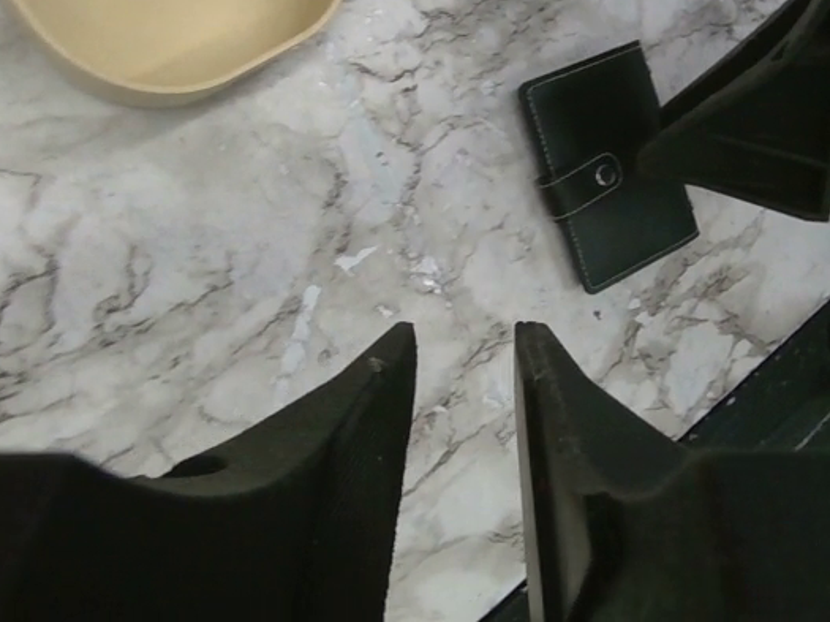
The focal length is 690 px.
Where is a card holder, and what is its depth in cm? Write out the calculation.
Location: (618, 211)
Edges: (573, 64), (637, 270)
Apparent size = sqrt((637 - 573)^2 + (270 - 64)^2) = 216 px
Real size ≈ 10.3 cm
Depth = focal length * real size / apparent size = 690 * 10.3 / 216 = 32.9 cm
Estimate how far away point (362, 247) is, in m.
0.279
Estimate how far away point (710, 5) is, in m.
0.383
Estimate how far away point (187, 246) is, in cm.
24.4
